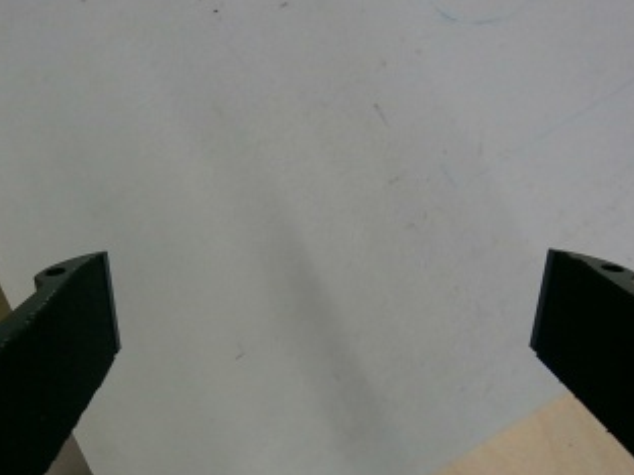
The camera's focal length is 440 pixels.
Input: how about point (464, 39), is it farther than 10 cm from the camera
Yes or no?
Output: yes
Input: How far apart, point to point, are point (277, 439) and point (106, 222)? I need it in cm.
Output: ~15.3 cm
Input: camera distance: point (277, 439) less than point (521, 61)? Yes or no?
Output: yes
